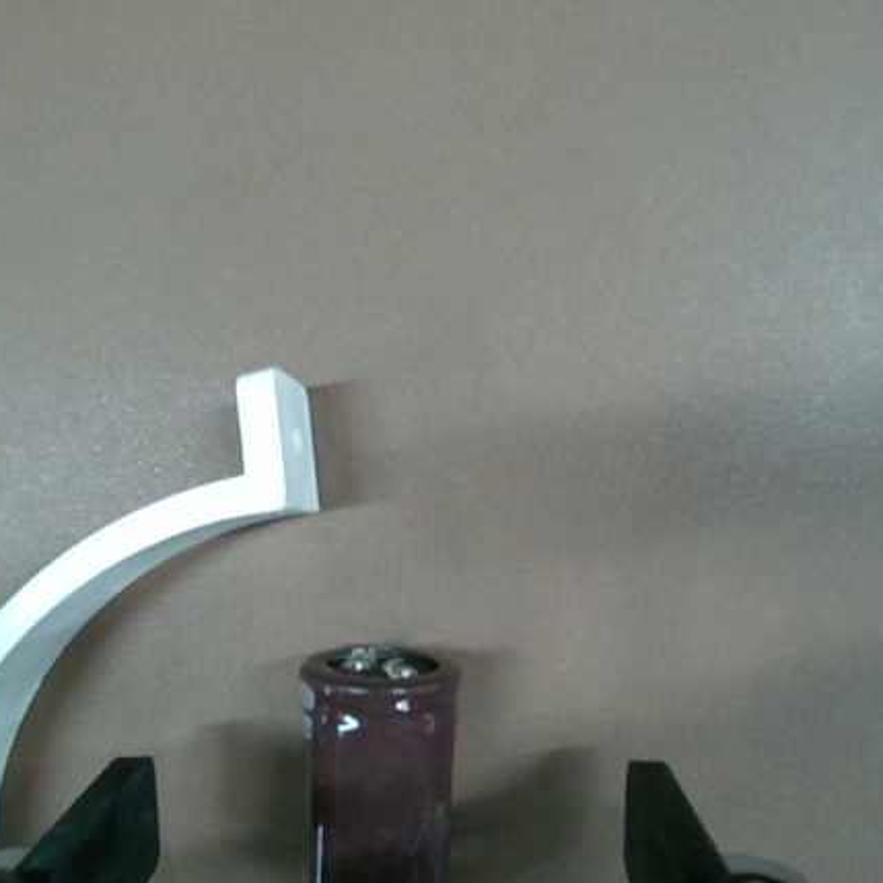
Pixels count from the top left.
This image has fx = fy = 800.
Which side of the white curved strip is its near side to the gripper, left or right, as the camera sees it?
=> right
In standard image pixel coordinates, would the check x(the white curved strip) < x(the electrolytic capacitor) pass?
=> yes
